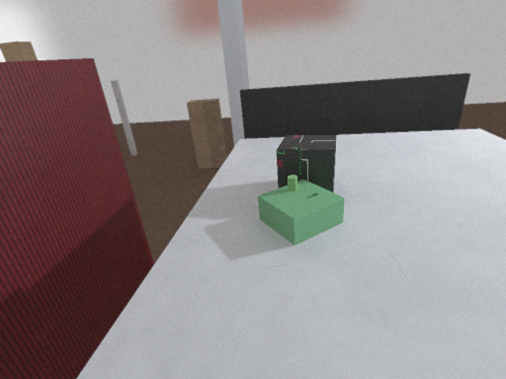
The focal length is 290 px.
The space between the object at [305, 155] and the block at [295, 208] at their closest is 5 mm.
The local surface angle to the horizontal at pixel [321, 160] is 90°.
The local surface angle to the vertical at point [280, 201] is 90°.
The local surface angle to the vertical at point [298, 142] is 90°.
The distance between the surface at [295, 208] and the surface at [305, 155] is 94 mm.
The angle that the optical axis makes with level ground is 25°.
